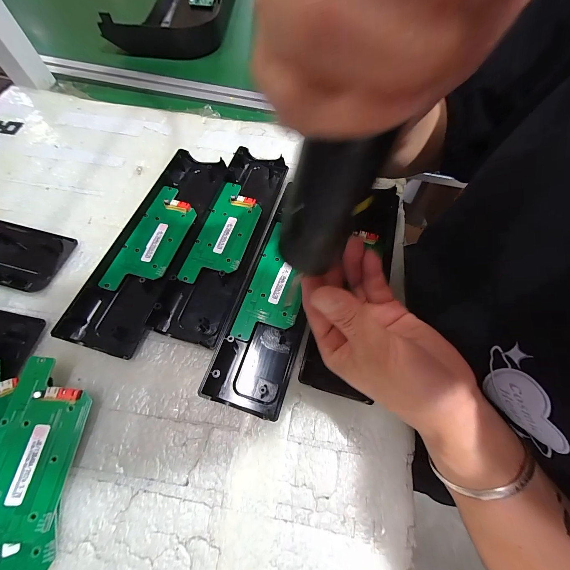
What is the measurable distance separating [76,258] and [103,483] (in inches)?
8.44

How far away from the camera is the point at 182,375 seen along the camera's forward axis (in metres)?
0.233

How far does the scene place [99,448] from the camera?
0.208 m

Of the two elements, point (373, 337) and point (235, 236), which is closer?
point (373, 337)

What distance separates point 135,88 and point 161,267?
0.355m

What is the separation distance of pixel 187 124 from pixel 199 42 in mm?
200

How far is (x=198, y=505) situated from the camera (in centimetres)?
19.5

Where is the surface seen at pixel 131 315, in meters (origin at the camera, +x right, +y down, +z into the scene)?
(-0.149, 0.030, 0.251)

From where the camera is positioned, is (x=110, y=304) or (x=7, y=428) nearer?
(x=7, y=428)

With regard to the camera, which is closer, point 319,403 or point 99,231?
point 319,403

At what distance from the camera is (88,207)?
0.306m

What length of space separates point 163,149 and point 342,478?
426 millimetres

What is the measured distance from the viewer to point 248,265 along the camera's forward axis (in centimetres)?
27.3

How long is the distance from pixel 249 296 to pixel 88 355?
0.154 meters

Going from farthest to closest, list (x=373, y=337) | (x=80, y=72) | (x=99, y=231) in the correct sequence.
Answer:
(x=80, y=72) → (x=99, y=231) → (x=373, y=337)

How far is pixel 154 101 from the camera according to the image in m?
0.409

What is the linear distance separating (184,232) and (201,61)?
0.389m

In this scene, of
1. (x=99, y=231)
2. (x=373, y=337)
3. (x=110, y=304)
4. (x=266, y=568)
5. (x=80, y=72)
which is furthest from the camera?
(x=80, y=72)

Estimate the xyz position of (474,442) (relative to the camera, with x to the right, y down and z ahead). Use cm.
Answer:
(10.5, 8.7, 14.2)

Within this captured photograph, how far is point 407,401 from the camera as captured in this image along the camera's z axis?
5.60 inches

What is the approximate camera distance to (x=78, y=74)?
16.70 inches

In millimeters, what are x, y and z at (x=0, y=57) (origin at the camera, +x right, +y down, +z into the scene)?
(-404, -322, 367)

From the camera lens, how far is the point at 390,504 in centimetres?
20.0
